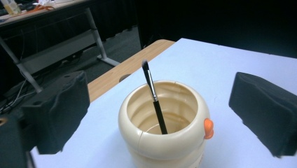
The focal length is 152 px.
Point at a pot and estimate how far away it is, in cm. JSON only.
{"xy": [164, 143], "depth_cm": 13.9}
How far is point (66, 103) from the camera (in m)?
0.071
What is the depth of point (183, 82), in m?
0.342
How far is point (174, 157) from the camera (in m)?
0.145
